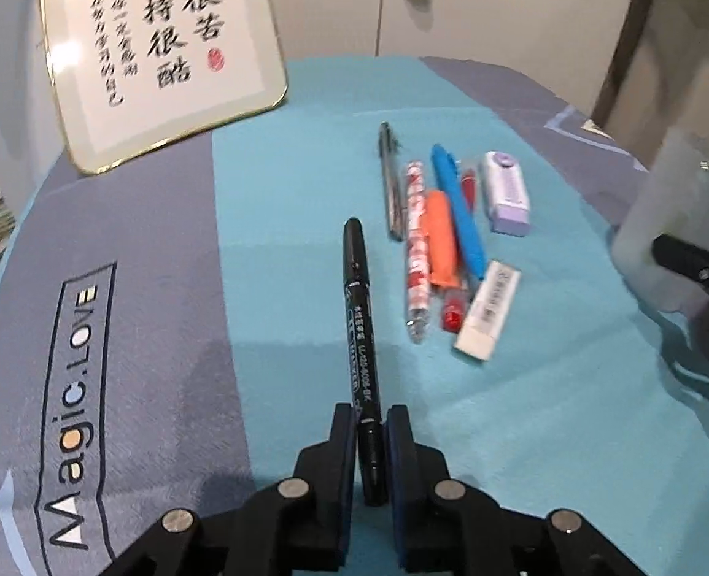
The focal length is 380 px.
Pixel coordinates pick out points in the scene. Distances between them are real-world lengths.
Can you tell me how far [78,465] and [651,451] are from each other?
24.8cm

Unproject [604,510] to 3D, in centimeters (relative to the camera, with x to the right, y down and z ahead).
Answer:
(9.8, 8.6, 10.5)

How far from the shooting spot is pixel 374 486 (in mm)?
107

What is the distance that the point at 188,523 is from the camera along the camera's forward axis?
0.061 metres

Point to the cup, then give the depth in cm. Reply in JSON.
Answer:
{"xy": [677, 221], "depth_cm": 14.1}

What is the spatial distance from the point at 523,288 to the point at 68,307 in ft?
0.792

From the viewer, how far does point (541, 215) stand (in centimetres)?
22.0

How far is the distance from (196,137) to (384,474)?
10.85 inches

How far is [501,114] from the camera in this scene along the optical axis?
0.320 m

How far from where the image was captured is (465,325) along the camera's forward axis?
0.151 metres

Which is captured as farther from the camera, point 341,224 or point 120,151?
point 120,151

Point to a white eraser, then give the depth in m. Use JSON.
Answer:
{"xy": [487, 311], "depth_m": 0.156}

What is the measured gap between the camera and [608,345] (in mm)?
156

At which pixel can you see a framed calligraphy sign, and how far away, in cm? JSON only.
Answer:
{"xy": [159, 38], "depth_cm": 22.2}

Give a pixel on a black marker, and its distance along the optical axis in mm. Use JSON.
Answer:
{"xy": [358, 326], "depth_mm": 143}

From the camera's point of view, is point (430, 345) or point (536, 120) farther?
point (536, 120)

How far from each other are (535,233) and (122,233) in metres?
0.249

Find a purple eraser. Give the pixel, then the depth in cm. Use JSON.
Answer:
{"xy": [504, 193], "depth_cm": 20.8}

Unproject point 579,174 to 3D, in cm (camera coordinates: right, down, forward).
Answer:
(18.4, -9.9, 26.3)

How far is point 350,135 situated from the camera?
0.267 meters

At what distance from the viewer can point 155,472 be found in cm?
11.3

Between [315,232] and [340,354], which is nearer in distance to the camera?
[340,354]
